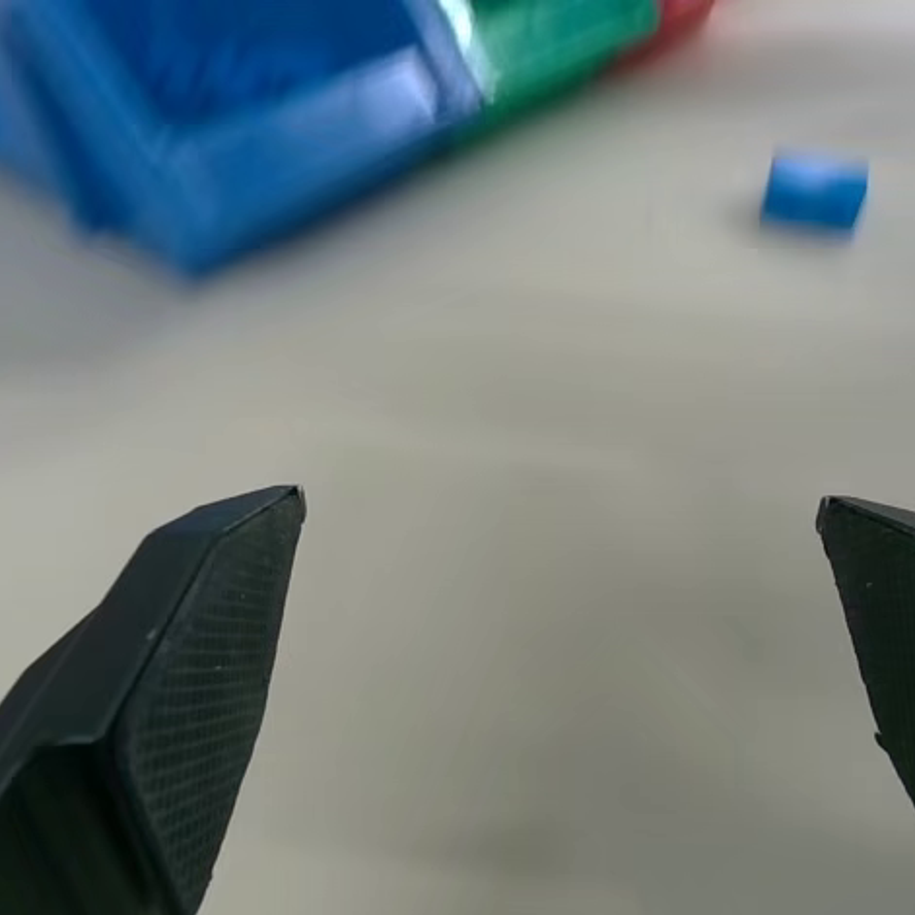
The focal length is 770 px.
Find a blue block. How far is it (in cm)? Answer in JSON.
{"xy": [816, 193], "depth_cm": 25.0}
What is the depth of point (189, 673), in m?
0.066
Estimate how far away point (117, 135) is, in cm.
21.5
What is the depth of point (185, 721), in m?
0.065
